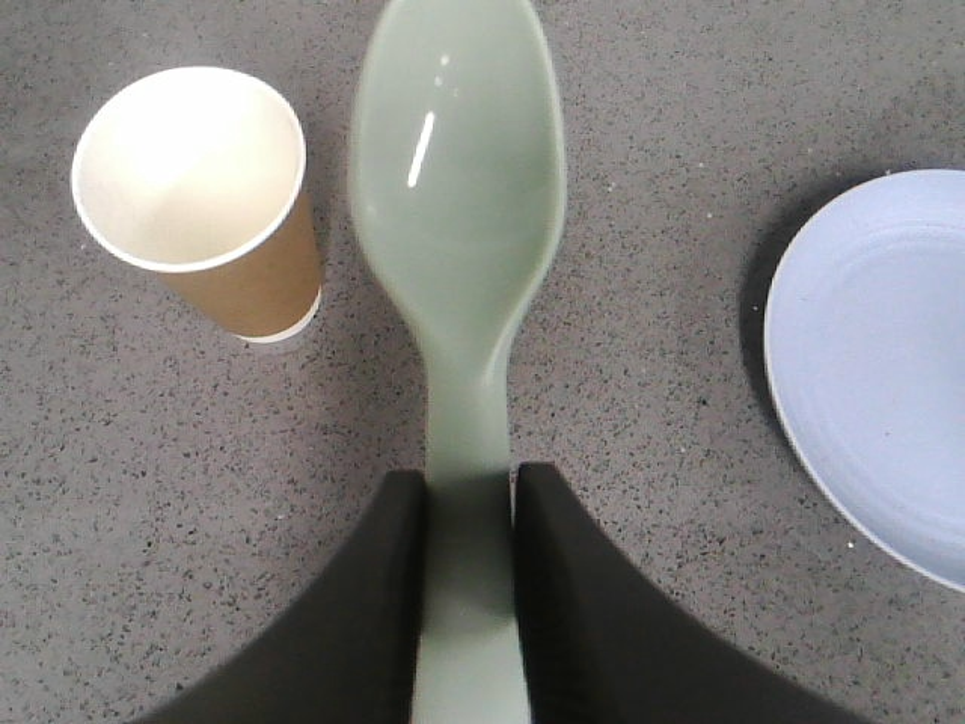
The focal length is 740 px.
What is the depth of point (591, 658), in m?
0.068
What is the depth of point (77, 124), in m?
0.443
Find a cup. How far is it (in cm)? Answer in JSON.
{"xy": [204, 204], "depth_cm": 34.7}
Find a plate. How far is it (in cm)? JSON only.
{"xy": [890, 379], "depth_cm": 38.1}
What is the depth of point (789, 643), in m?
0.350
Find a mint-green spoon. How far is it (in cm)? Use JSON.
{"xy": [460, 198], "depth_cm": 14.9}
